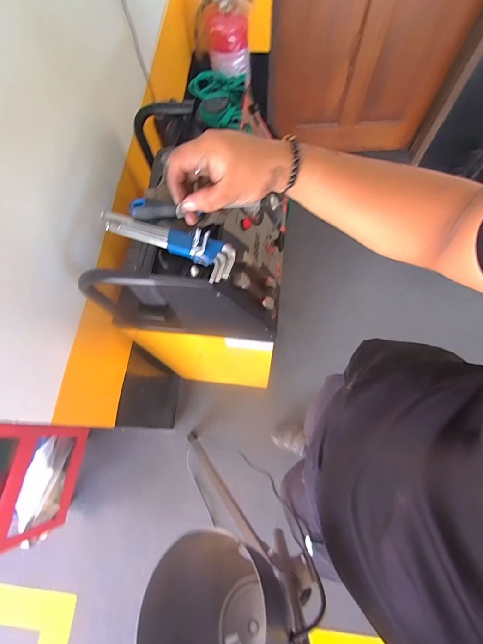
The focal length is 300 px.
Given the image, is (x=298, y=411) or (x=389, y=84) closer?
(x=298, y=411)

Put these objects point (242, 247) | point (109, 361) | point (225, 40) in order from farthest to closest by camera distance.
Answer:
point (225, 40) → point (109, 361) → point (242, 247)

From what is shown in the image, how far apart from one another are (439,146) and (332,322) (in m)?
1.037

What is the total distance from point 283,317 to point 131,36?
99.6 cm

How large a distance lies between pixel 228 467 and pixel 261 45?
1.660 metres

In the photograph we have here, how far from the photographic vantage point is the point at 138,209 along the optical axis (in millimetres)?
441

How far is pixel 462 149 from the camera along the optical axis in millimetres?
1460

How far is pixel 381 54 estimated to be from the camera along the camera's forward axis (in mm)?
1388

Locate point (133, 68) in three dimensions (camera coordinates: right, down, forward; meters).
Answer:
(-0.262, -0.612, 0.728)

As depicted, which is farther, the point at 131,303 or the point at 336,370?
the point at 336,370

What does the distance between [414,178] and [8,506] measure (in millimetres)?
1275

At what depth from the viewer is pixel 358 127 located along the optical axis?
4.817 feet

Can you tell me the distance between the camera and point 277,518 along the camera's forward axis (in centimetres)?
107.0

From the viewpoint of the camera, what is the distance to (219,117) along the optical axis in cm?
52.6

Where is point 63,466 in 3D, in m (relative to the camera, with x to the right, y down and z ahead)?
(-0.656, 0.532, 1.107)

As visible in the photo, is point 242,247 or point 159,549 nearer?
point 242,247

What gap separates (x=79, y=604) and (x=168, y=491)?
0.468 m

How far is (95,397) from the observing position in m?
0.708

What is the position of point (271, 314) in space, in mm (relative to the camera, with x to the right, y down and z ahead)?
(58, -14, 589)

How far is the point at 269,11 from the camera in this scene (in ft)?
3.586

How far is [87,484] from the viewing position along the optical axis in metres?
1.276

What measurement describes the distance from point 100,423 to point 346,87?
1806 millimetres

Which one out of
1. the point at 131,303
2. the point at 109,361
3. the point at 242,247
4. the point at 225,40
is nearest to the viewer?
the point at 242,247
